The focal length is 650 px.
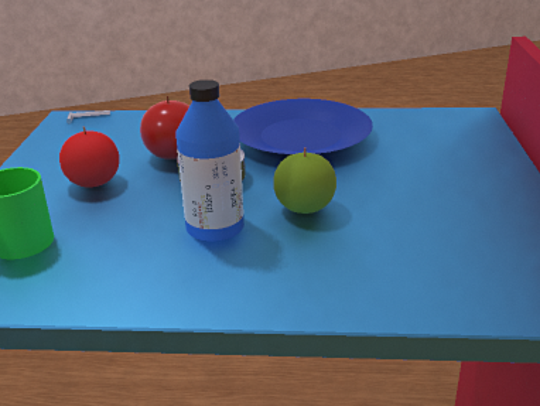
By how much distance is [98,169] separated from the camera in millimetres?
780

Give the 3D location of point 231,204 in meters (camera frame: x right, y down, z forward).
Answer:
(-0.042, 0.001, 0.686)

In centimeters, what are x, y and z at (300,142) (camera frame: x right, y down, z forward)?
(4.2, -8.5, 90.7)

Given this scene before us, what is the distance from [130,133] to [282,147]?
9.33 inches

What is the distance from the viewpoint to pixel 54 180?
835 mm

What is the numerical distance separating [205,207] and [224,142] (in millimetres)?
76

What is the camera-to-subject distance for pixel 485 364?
1.110 meters

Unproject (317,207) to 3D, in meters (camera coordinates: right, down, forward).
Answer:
(0.052, 0.005, 0.721)

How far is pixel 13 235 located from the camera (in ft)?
2.181

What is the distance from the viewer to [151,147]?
847 mm

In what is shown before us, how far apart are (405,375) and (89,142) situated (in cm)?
130.8

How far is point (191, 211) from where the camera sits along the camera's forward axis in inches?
27.17

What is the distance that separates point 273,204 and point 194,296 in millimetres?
189

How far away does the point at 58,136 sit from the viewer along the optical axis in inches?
37.77

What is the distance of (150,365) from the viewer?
186.0 centimetres

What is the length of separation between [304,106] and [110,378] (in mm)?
1160

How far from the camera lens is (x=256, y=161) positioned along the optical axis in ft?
2.839
